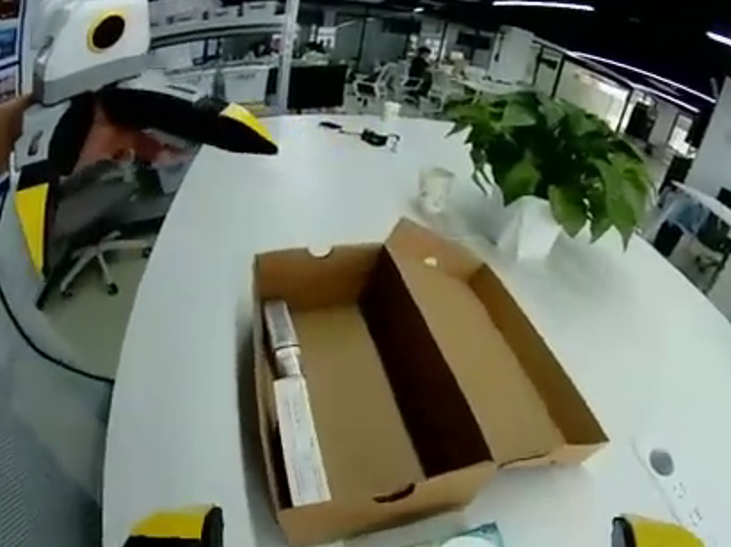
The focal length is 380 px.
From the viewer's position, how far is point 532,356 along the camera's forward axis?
1.287ft

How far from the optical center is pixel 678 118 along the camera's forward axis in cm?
391.6

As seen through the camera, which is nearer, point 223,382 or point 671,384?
point 223,382

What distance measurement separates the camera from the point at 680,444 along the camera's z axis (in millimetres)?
319

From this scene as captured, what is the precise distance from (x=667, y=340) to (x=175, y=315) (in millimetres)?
784

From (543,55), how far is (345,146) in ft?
19.660

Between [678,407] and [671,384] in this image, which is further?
[671,384]

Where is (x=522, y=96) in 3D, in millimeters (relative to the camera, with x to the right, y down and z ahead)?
(234, -296, 519)

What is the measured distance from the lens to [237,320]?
0.447 meters

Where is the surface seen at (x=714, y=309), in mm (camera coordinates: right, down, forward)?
(848, 43, 627)

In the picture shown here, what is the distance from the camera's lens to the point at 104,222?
1.817m

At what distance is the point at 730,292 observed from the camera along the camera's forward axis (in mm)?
1752

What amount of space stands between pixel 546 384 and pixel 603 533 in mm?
177

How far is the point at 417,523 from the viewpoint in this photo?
25.8 cm

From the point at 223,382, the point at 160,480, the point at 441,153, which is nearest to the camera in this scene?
the point at 160,480

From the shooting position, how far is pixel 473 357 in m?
0.340

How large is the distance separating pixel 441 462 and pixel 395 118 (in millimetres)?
1507

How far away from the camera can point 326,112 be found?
258.8cm

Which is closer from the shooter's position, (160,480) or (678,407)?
(160,480)

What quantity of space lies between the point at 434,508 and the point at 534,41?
6931 millimetres

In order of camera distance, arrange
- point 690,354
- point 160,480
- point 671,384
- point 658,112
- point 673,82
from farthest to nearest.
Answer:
point 658,112 → point 673,82 → point 690,354 → point 671,384 → point 160,480

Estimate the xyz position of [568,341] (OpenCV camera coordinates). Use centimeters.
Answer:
(28.5, 9.0, 46.8)

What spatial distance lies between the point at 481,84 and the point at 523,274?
629.2 centimetres
